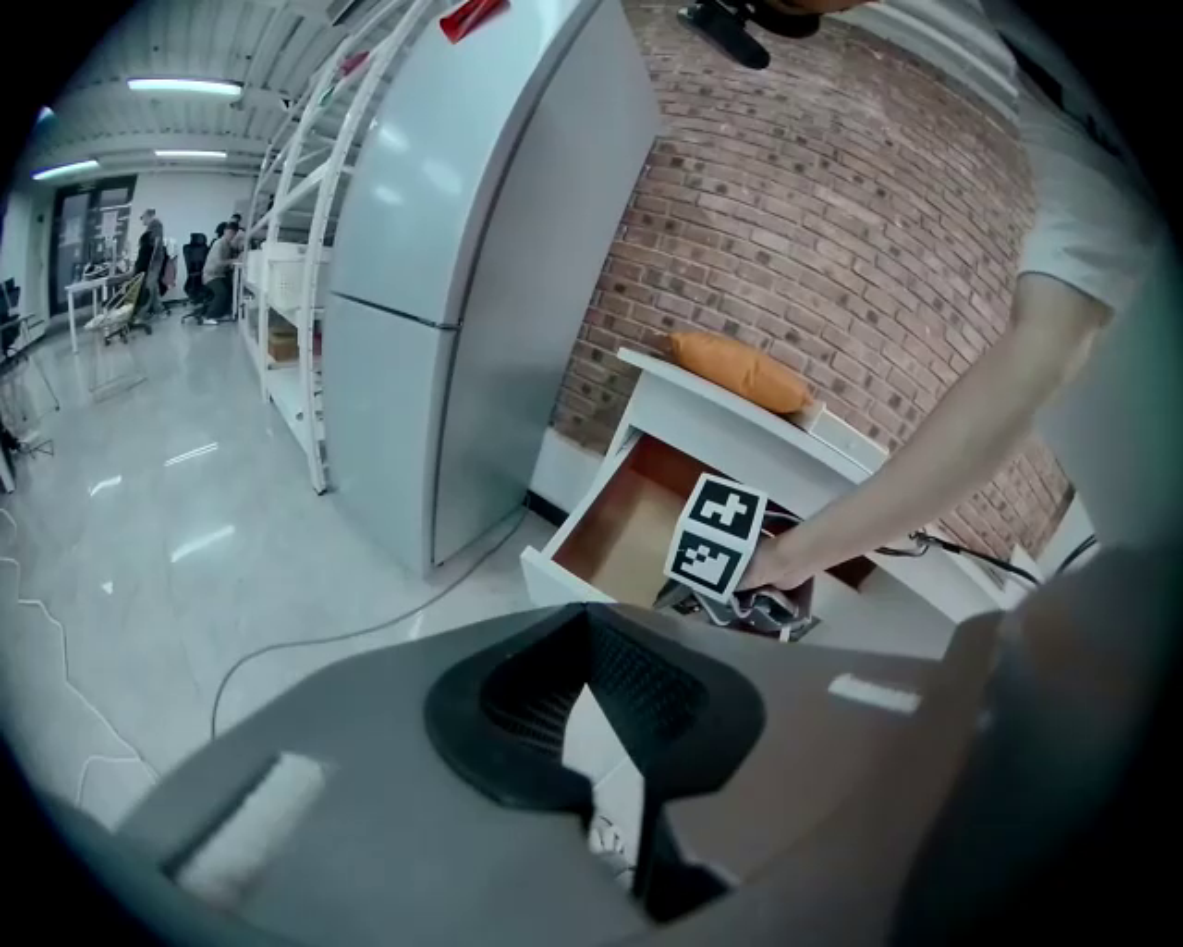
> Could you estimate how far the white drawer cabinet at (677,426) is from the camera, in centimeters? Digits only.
34.8
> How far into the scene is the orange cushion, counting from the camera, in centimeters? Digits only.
61.3
